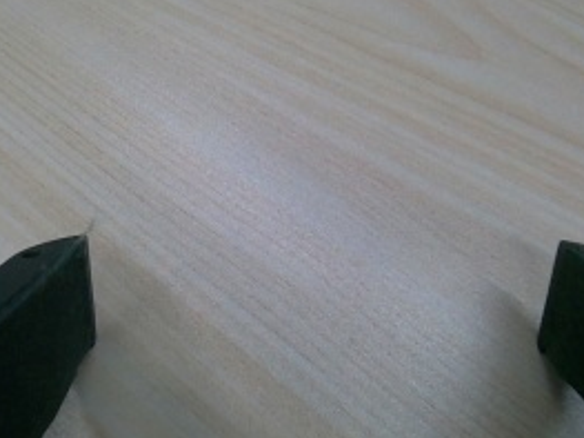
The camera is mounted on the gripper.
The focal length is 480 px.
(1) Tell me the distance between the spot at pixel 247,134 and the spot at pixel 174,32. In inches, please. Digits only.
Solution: 1.7
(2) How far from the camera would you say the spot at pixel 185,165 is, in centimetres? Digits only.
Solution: 11.7
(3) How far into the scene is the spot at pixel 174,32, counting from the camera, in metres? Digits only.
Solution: 0.138
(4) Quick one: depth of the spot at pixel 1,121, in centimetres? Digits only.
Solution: 12.1
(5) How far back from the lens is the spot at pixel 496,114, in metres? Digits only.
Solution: 0.129
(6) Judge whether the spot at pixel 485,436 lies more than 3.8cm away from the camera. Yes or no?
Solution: Yes
